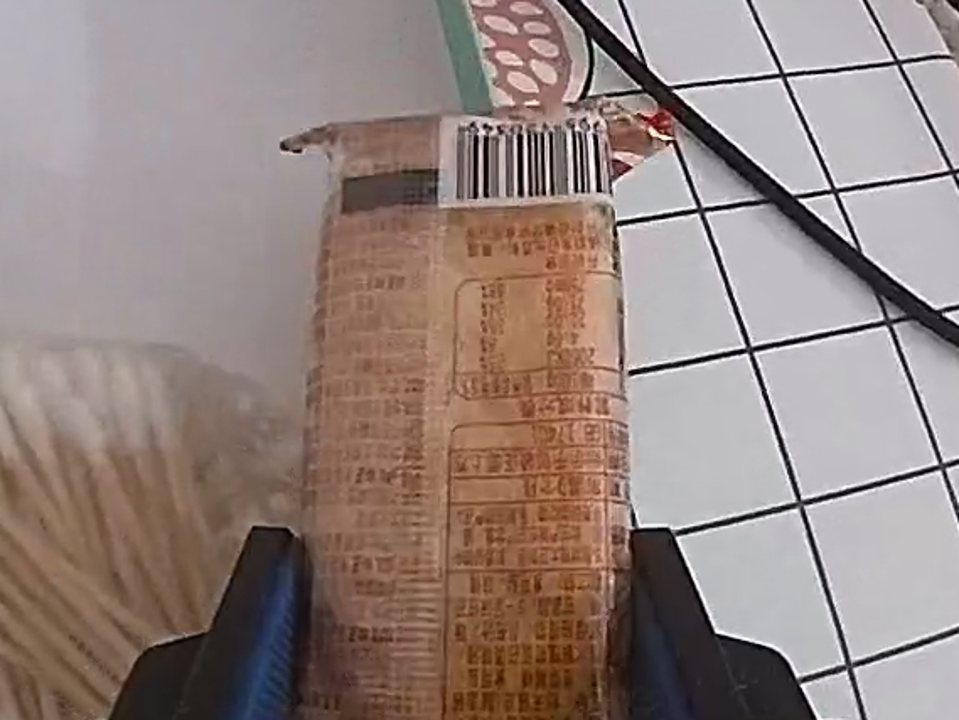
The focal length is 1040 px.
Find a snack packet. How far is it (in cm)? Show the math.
Pixel: (472, 430)
Endpoints: (304, 463), (629, 454)
Span in pixels = √((629 - 304)² + (463 - 454)²) = 325 px
Physical span ≈ 3.6 cm
Depth = focal length · physical span / span in pixels = 1040 · 3.6 / 325 = 11.5 cm
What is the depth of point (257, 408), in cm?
14.7
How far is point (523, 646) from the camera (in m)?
0.105
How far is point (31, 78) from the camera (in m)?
0.201
